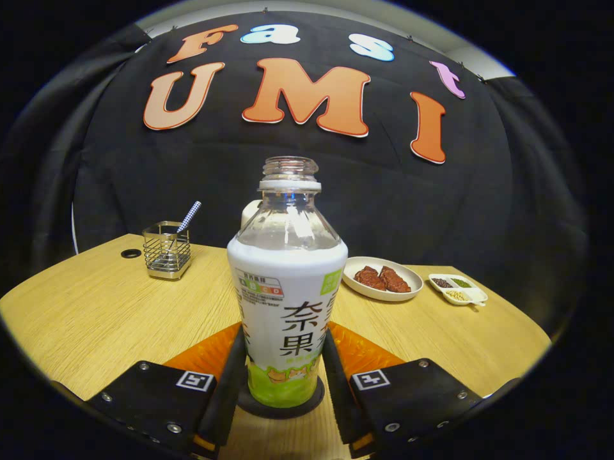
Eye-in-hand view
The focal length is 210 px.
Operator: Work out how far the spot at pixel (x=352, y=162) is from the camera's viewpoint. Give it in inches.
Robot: 20.7
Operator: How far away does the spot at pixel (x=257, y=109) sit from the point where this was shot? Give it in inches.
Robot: 18.2
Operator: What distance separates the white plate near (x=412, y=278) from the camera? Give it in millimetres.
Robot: 402
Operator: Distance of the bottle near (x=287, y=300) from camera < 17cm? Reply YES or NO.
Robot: YES.
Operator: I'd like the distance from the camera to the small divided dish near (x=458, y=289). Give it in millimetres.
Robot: 369
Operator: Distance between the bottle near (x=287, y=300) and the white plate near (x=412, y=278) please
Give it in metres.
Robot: 0.408
